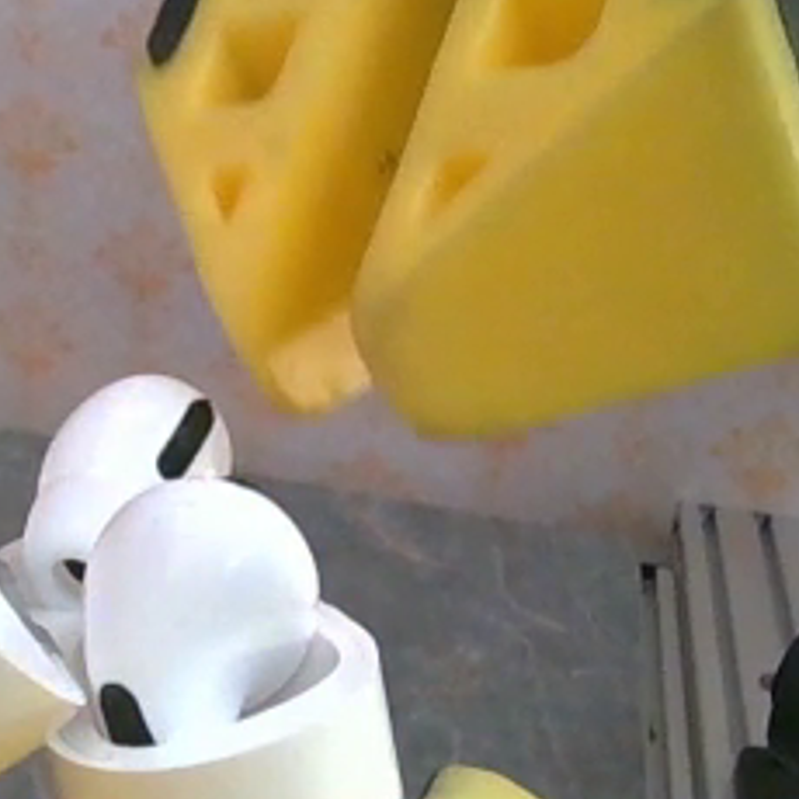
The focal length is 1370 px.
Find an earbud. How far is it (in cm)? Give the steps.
Position in the image: (199, 571)
Edges: (201, 481), (201, 731)
Apparent size = 731 − 481 = 250 px
Real size ≈ 1.5 cm
Depth = focal length × real size ÷ apparent size = 1370 × 1.5 ÷ 250 = 8.2 cm
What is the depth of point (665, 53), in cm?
9.3
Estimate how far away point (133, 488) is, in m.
0.110
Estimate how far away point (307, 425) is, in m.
0.798
